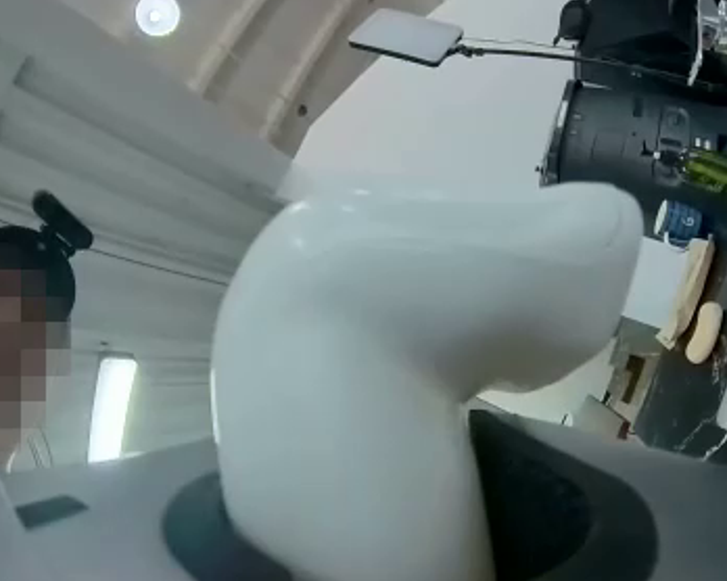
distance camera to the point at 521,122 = 1427 mm.
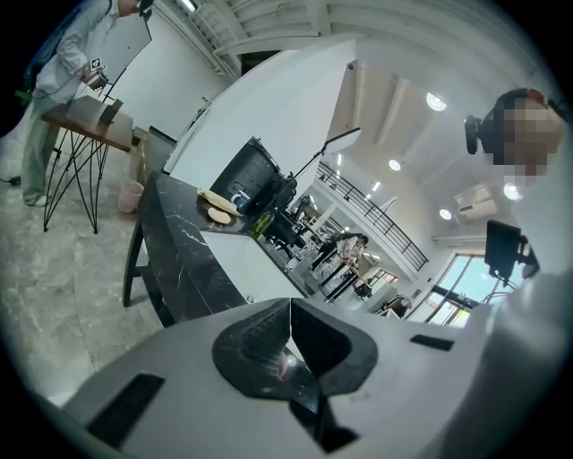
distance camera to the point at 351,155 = 5353 mm.
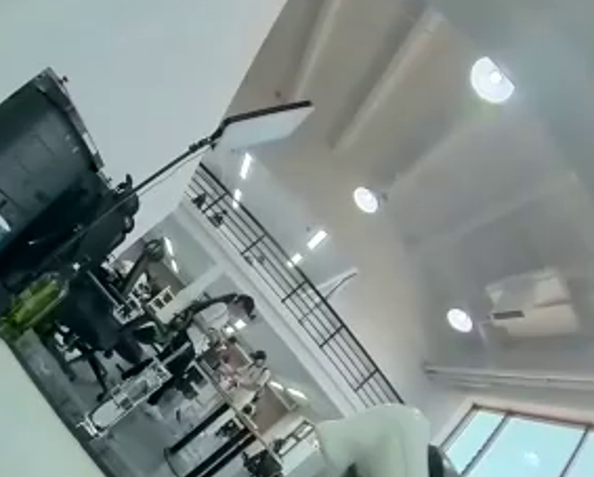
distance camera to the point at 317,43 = 5539 mm.
